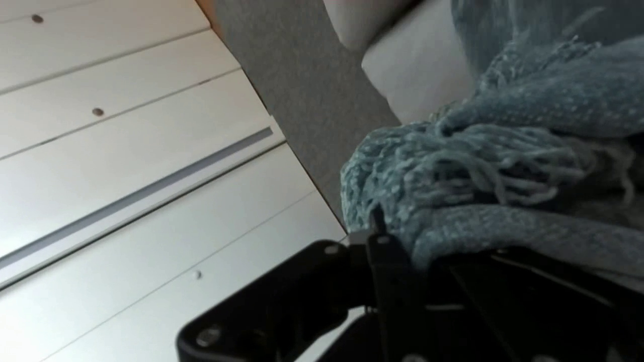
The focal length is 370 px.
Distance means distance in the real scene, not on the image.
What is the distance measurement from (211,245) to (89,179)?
749mm

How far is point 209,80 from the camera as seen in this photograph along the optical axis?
2.492 metres

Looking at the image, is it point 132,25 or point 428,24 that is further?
point 132,25

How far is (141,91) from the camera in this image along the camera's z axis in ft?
7.476

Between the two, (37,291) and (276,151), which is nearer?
(37,291)

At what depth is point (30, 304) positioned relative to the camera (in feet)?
5.947

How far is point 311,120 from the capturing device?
1203 mm

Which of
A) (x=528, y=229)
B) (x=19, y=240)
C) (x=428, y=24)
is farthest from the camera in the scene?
(x=19, y=240)

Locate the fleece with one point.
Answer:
(503, 166)

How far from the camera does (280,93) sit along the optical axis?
4.180ft

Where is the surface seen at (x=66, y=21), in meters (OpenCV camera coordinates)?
(-1.550, -0.971, 2.226)

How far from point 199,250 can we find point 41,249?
76.3 centimetres

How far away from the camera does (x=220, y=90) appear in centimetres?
250.0

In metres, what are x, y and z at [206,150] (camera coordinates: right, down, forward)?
(-0.737, -0.204, 2.328)

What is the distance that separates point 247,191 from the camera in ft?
7.827

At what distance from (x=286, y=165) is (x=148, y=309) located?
3.925ft

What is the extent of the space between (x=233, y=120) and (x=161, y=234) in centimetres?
85.9

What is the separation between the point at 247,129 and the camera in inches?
98.05
